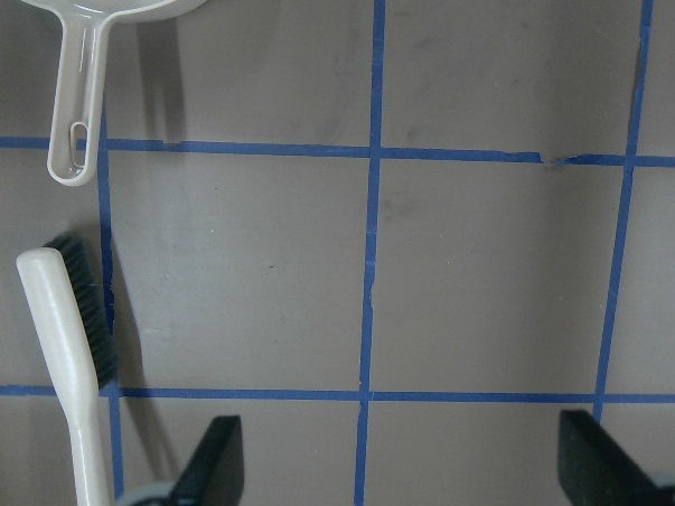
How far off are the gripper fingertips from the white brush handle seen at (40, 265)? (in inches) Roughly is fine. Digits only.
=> 15
